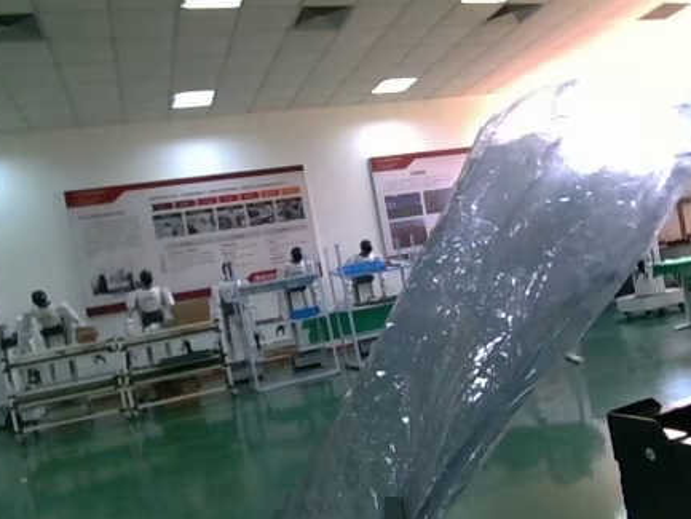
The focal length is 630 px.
Q: Not the pixel distance, the real one: how far is the spot at pixel (572, 505) from the spot at pixel (246, 355)? Answer in a sentence.
A: The distance is about 4.25 m.
Q: In this picture, how far from the camera is the spot at pixel (509, 447)? Tell me briefly.
A: About 3.23 m.
Q: Estimate how far the spot at pixel (118, 67) lies from the spot at pixel (509, 447) in the physical scene. Tell me briefly.
A: Close to 5.05 m.
Q: How far away does the spot at pixel (98, 142) sit from the point where this was shot? Tell me briefly.
A: Approximately 7.39 m.
